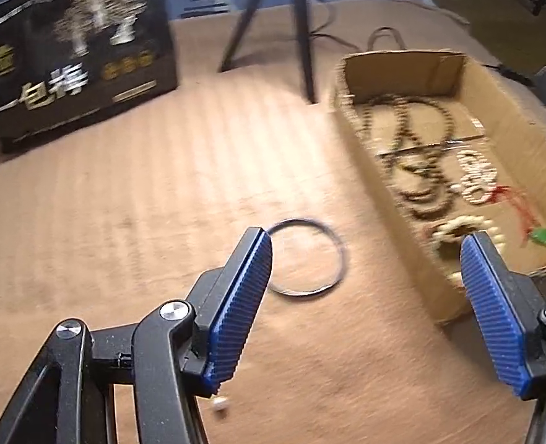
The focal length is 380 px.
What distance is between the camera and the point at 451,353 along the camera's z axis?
25.2cm

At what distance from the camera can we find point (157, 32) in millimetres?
352

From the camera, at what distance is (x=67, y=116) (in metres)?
0.356

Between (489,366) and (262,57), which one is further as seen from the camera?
(262,57)

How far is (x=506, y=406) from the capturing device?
224 millimetres

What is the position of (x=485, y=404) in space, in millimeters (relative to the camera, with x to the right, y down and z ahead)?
(142, 144, 228)

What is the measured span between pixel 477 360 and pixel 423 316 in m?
0.056

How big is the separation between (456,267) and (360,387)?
0.408 ft

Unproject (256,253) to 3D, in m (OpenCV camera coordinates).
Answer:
(-0.005, 0.009, 0.112)

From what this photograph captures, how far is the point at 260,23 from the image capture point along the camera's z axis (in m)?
0.496

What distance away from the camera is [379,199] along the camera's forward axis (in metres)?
0.309

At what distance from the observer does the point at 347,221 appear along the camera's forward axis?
0.319 meters

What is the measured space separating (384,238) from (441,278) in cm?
8.6

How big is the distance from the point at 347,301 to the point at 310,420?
96 mm

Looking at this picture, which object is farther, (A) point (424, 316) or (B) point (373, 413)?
(A) point (424, 316)

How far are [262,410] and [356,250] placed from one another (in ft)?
0.484

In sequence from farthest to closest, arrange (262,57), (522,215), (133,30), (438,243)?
(262,57), (133,30), (522,215), (438,243)

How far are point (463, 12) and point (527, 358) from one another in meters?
1.651

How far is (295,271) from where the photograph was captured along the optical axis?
0.966ft

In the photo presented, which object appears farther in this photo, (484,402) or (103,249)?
(103,249)

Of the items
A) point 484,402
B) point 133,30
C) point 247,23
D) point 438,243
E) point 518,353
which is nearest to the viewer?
point 518,353

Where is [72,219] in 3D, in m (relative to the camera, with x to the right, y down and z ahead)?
(-0.186, 0.008, 0.317)

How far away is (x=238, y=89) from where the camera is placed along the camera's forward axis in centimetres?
41.5
